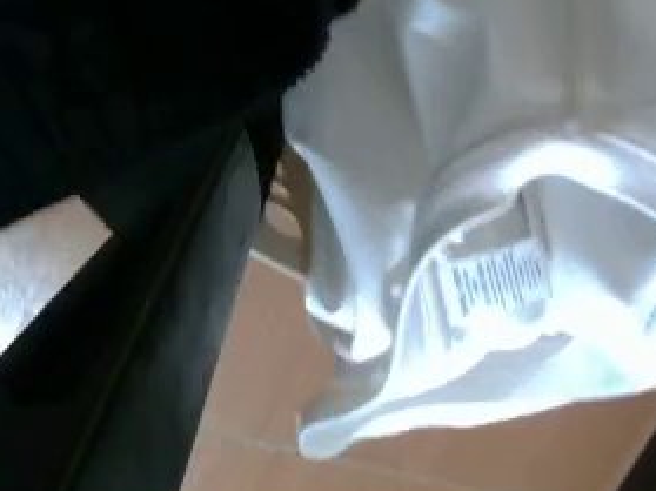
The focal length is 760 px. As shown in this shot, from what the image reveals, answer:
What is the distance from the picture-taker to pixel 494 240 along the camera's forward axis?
0.284m

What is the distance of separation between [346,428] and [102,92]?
190mm

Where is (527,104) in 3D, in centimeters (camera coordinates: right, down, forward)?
(7.5, -5.3, 27.6)

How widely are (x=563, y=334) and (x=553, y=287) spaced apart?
1.23 inches

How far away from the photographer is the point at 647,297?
0.978ft

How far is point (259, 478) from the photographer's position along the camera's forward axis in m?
0.736

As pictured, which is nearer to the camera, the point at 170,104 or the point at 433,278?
the point at 170,104

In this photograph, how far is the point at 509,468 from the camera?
81.8 cm

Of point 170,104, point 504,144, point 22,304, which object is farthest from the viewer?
point 22,304

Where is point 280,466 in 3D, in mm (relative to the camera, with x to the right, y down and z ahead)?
(-37, 201, 738)

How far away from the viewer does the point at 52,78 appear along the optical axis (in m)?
0.222

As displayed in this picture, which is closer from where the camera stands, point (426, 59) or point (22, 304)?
point (426, 59)

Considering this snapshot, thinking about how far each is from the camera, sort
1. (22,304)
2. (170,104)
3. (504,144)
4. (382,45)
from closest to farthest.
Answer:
(170,104) < (504,144) < (382,45) < (22,304)

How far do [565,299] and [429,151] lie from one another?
0.081 meters

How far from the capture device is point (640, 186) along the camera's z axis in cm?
27.3

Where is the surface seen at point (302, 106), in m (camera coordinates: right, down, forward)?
(-0.008, -0.053, 0.293)

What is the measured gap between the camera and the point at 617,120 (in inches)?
10.78

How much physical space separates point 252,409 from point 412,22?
47.0 cm

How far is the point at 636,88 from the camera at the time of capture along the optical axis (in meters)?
0.289

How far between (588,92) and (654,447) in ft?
2.289

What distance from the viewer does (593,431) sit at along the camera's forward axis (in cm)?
82.5

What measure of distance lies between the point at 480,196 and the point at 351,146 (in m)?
0.054

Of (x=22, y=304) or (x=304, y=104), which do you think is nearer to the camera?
(x=304, y=104)
